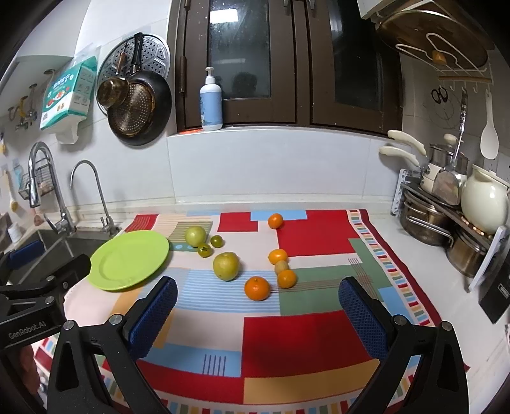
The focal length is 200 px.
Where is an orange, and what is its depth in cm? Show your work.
Pixel: (257, 288)
Edges: (244, 288), (270, 288)
Size in pixels = 270 - 244 = 26 px
Real size ≈ 4.1 cm
Distance = focal length · real size / size in pixels = 200 · 4.1 / 26 = 31.5 cm
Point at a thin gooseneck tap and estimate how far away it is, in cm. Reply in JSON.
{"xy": [108, 226], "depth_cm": 49.2}
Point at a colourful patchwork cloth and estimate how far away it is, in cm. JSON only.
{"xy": [225, 353], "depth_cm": 21.9}
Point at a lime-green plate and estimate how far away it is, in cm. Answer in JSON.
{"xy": [131, 256], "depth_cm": 39.3}
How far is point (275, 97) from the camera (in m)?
0.499
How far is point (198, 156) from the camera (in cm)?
51.5
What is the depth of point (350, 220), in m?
0.529
